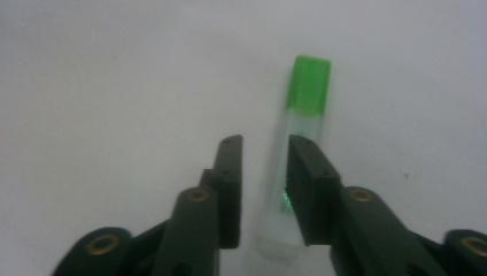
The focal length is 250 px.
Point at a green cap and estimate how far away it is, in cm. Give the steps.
Location: (307, 96)
Edge pixels: (304, 114), (313, 57)
Apparent span = sqrt((313 - 304)^2 + (114 - 57)^2) = 58 px
Physical span ≈ 3.7 cm
Distance = focal length * physical span / apparent span = 250 * 3.7 / 58 = 15.9 cm
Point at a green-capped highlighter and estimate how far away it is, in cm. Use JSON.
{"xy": [279, 238], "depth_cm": 13.8}
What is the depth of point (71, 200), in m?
0.148
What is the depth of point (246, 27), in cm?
18.3
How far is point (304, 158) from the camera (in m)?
0.084
